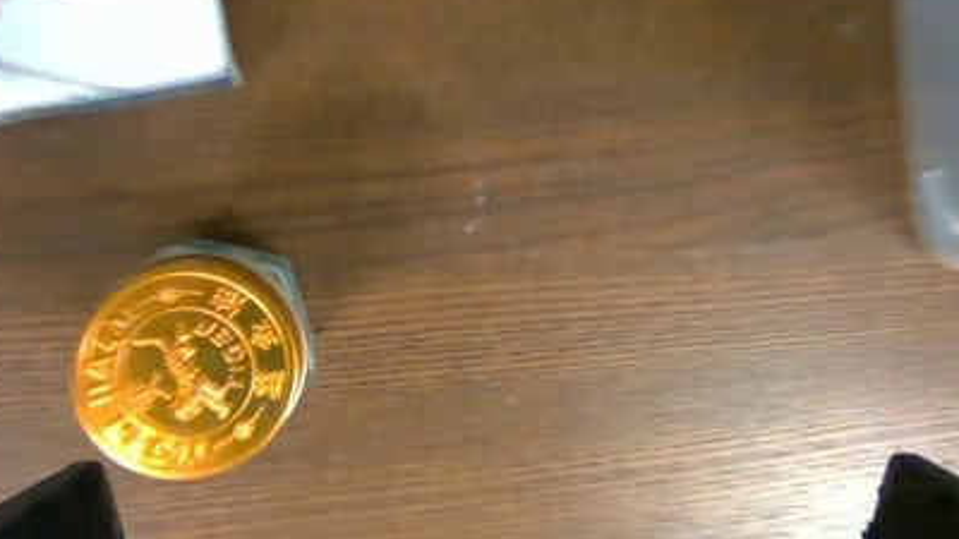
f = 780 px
Query: Say the depth of the small gold-lidded jar. Give it in centimetres. No need to be exact. Leave out the unit.
Result: 14
Query: Exercise: find the lateral displacement from the fingertips to the small gold-lidded jar. Give it in centimetres. No need to be exact. Leave out the unit. Use signs: + is right.
Result: -5
